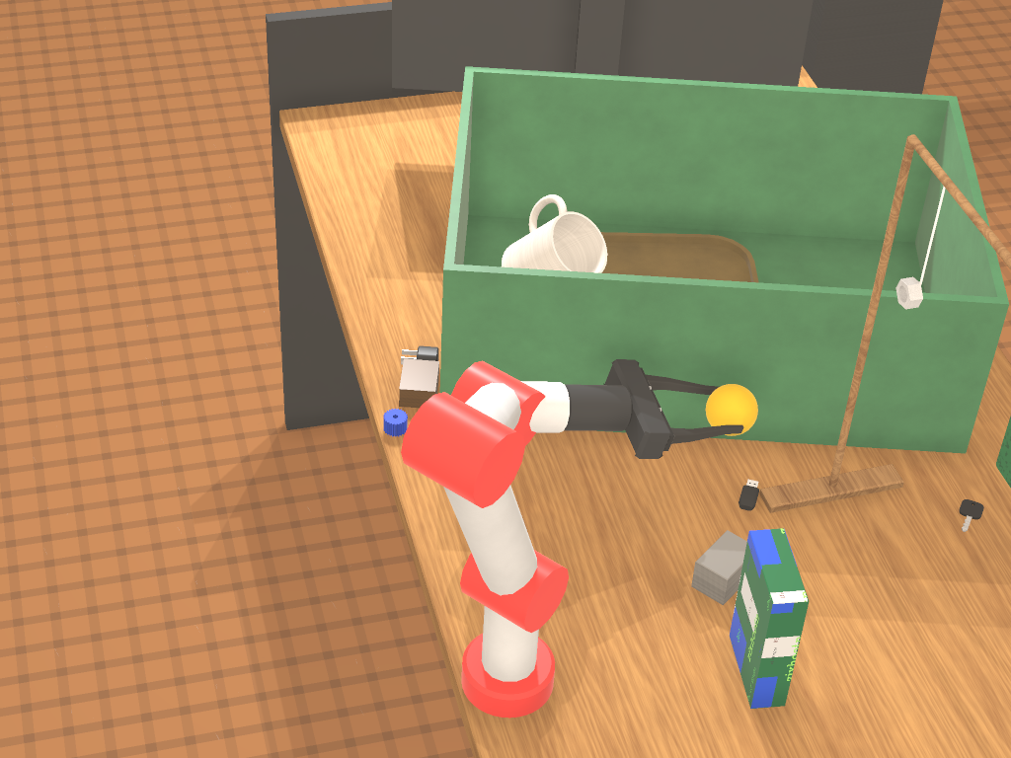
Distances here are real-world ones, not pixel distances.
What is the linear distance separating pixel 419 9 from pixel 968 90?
180.0 centimetres

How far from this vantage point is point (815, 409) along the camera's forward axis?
2.075 metres

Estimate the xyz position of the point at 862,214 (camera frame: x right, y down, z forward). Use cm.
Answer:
(45.6, -21.0, 237.3)

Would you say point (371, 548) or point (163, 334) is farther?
point (163, 334)

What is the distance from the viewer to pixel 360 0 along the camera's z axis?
3.969 m

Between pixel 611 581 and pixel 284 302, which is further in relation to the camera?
pixel 284 302

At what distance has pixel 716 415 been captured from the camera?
6.570 ft

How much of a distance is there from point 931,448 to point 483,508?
74.6 cm

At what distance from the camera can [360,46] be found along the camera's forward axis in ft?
8.308

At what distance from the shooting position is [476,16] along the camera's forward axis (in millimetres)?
2364

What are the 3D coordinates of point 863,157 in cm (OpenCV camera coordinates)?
(44.6, -27.6, 231.5)

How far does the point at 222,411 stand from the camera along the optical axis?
2.995 m

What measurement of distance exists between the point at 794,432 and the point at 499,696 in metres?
0.522

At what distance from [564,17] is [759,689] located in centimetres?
96.0

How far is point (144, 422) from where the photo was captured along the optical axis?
2.966m

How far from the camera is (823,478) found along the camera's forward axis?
80.83 inches

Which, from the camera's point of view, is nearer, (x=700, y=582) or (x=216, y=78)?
(x=700, y=582)
